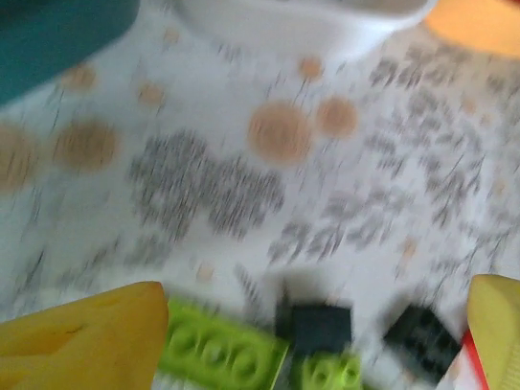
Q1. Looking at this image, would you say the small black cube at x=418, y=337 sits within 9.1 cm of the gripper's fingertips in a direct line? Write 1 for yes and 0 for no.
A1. 0

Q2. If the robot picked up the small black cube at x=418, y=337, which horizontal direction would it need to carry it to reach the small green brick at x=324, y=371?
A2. left

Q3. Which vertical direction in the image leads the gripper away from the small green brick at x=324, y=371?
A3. up

